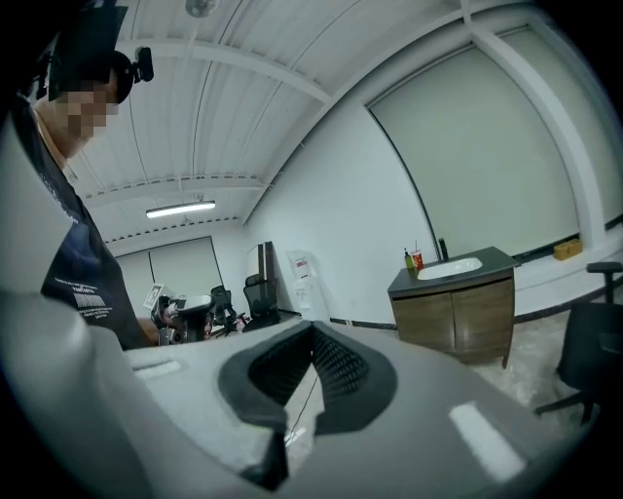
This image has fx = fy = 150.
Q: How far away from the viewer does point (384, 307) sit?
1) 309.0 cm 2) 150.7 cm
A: 2
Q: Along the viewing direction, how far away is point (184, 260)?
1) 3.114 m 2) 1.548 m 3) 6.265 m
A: 1
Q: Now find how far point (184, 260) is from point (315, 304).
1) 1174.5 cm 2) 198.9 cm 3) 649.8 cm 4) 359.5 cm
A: 4
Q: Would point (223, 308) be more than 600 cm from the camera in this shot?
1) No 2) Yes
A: 1
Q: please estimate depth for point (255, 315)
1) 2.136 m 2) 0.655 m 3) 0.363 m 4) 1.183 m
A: 1
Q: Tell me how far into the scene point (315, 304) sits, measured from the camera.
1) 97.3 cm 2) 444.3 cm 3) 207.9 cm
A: 3
